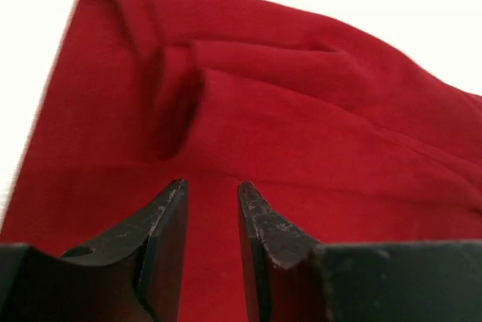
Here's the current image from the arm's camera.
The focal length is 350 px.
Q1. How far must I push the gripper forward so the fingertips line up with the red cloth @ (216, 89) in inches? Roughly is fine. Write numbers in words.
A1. Two inches

